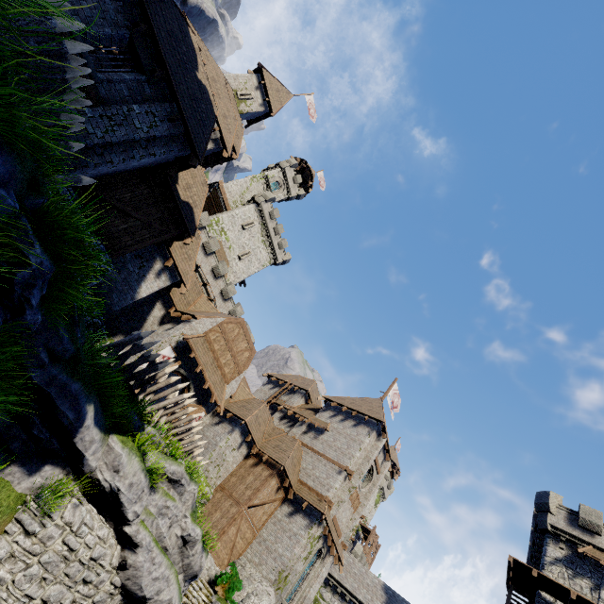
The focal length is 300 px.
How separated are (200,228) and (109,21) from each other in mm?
25414

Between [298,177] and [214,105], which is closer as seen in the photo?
[214,105]

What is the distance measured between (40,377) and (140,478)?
17.0ft

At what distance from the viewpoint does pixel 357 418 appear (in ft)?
93.4

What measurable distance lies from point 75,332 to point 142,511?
6.41 meters

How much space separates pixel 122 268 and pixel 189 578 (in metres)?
14.5

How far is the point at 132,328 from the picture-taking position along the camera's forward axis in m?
19.4

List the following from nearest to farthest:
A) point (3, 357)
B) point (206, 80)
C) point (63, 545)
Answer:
point (3, 357) → point (63, 545) → point (206, 80)

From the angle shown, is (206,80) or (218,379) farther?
(218,379)

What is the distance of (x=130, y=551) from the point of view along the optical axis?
9477mm

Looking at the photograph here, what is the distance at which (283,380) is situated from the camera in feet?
116

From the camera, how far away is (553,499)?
25.8 m

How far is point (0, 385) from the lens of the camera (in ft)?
16.6

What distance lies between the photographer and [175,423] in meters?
13.6

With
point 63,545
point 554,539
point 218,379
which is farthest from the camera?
point 554,539

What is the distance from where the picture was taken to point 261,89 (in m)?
28.0

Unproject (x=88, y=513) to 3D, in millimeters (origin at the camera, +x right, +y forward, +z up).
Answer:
(-5972, 8438, -5919)

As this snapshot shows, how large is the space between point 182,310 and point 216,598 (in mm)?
16818

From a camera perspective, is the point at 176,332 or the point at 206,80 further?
the point at 176,332

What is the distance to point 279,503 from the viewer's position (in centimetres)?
2270

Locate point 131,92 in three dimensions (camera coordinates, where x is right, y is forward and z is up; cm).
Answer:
(-570, 1010, 699)

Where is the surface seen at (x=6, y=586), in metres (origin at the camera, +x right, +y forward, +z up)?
(-6.86, 7.00, -6.60)

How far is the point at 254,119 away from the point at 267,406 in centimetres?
2800
